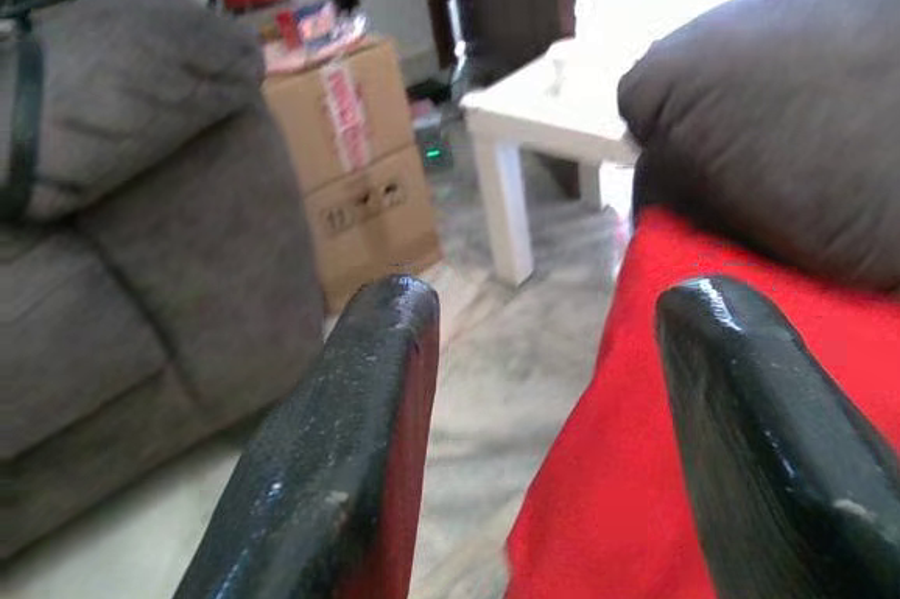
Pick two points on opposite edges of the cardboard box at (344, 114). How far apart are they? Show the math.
Physical size: about 16.2 cm
Edges: (325, 64), (365, 165)
Size in the image = sqrt((365 - 325)^2 + (165 - 64)^2) = 109 px
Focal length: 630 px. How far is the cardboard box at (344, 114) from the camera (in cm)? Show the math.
Distance = focal length * physical size / size in the image = 630 * 16.2 / 109 = 93.6 cm
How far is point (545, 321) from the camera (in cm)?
100.3
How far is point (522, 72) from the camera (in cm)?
96.2
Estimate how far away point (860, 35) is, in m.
0.372
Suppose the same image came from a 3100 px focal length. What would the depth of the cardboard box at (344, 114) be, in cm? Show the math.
Distance = focal length * physical size / size in the image = 3100 * 16.2 / 109 = 460.7 cm
